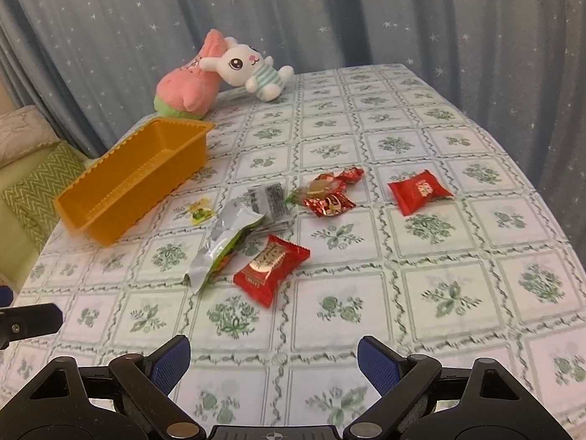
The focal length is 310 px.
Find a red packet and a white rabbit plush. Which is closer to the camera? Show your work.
Red packet: at (261, 276), depth ≈ 28.0 cm
White rabbit plush: at (241, 65), depth ≈ 55.8 cm
Compare the depths: 28.0 < 55.8
Closer: red packet
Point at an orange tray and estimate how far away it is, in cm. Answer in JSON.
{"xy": [148, 180], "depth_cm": 41.3}
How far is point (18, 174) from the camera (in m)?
1.01
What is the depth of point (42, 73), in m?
0.95
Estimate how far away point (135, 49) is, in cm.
84.3
